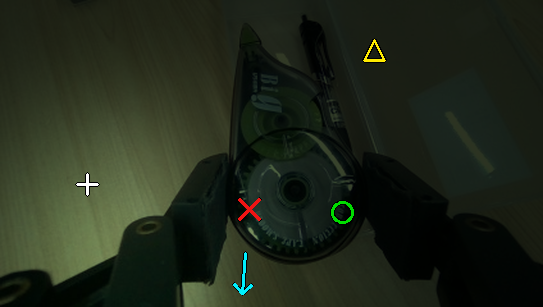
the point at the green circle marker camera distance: 8.7 cm
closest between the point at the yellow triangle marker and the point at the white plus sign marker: the point at the white plus sign marker
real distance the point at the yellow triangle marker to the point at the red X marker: 16.9 cm
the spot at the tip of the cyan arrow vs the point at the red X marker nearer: the point at the red X marker
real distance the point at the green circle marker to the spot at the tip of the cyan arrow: 8.4 cm
